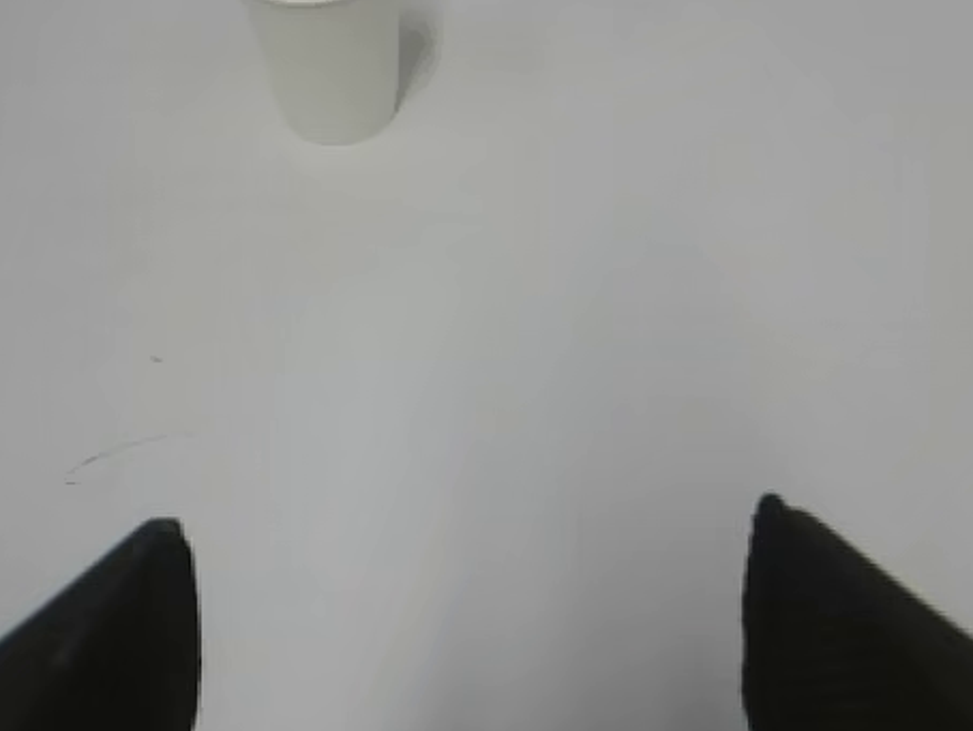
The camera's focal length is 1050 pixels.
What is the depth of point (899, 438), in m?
0.38
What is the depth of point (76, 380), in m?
0.40
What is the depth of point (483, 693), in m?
0.33
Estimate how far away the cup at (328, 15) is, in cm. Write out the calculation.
Real size ≈ 6.4 cm
Endpoints: (247, 15), (399, 15)
Size in the image = 399 - 247 = 152 px
Depth = focal length × real size / size in the image = 1050 × 6.4 / 152 = 44.2 cm
